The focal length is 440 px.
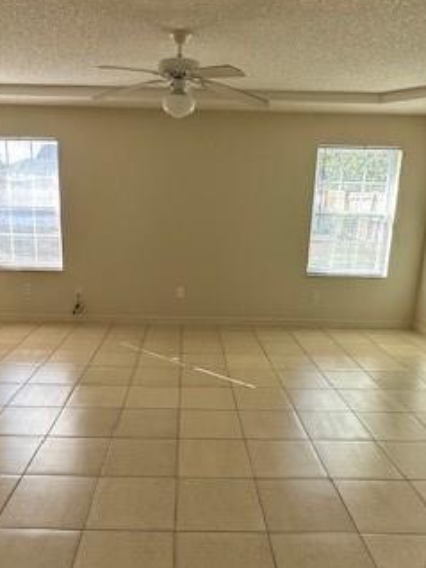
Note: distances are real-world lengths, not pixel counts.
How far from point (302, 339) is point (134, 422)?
8.78ft

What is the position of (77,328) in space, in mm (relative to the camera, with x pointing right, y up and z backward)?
(-1620, -551, -5131)

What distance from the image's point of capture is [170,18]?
110 inches

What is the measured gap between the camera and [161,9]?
2.67 m

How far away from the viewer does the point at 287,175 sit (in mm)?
5263

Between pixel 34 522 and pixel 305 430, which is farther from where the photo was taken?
pixel 305 430

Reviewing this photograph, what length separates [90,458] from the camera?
2381 millimetres

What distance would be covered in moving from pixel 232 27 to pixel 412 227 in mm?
3482

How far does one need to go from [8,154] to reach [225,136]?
2501 mm

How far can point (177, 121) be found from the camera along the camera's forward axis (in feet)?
16.8

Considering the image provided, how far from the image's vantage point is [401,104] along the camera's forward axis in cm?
467

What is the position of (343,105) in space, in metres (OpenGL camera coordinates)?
(1.29, 1.77, -4.75)

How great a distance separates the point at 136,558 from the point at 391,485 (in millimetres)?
1371

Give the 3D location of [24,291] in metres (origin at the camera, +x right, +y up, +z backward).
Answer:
(-2.31, -0.11, -5.25)

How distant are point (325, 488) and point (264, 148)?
3930mm

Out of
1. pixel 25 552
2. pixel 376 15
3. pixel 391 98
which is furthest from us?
pixel 391 98

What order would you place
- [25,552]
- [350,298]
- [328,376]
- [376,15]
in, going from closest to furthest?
[25,552] → [376,15] → [328,376] → [350,298]

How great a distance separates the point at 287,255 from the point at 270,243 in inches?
10.4

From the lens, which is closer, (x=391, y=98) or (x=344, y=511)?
(x=344, y=511)

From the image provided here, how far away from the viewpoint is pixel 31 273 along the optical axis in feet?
17.1

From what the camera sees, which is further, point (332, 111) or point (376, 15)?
point (332, 111)

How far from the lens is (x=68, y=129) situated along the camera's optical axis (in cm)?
501

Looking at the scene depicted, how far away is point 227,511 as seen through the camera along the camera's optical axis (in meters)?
1.98
